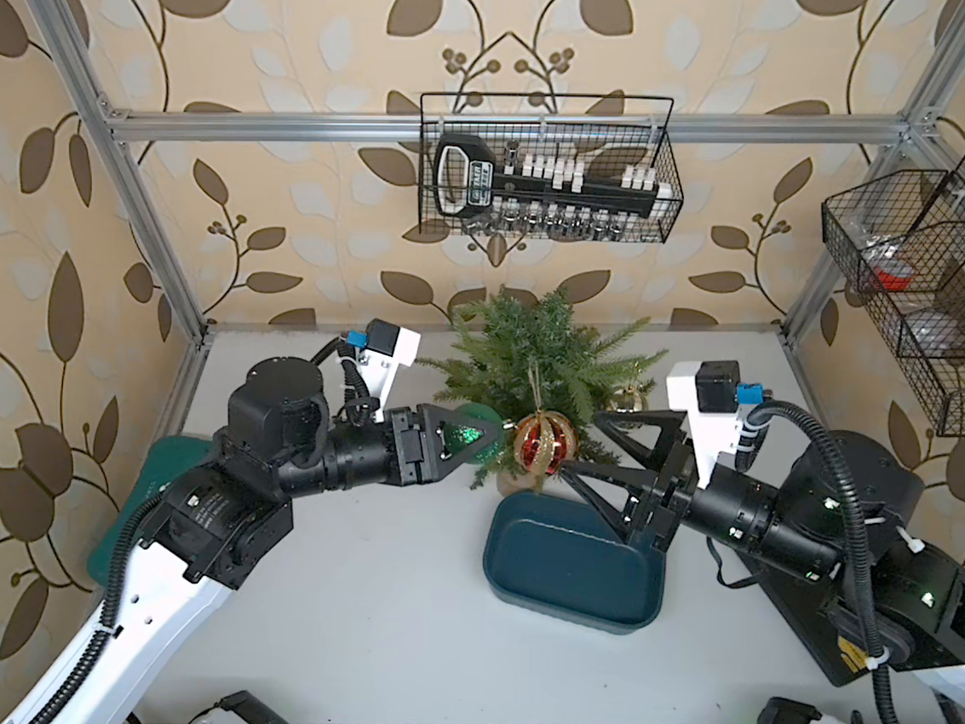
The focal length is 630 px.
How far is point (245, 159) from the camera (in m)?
1.00
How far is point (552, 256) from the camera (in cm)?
114.3
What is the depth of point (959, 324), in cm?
81.0
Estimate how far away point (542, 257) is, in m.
1.15
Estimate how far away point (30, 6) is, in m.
0.80
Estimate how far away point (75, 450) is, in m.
0.90
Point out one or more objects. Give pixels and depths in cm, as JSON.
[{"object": "black socket set holder", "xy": [549, 193], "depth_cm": 84.9}, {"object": "red item in basket", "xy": [889, 284], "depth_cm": 83.7}]
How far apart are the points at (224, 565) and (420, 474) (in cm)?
16.6
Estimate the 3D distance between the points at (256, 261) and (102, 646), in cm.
85.8
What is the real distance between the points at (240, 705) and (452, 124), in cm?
80.4
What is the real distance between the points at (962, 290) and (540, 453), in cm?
61.7
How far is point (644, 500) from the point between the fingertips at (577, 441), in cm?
9.6
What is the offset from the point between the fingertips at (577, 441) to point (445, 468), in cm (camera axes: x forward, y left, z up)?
-2.0, 11.5, -2.1
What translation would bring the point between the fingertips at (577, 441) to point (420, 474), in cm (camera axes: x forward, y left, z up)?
-2.1, 13.6, -2.5
